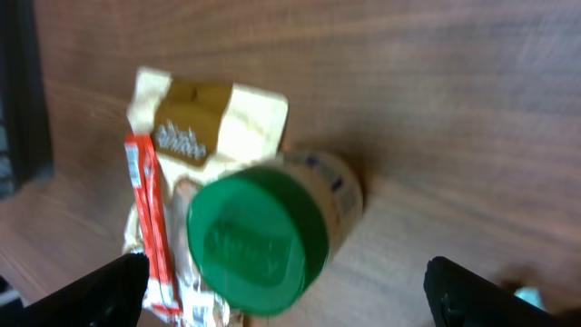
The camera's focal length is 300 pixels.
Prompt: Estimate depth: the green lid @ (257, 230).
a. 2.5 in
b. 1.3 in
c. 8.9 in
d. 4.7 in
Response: d

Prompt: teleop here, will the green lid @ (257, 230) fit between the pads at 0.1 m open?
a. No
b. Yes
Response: b

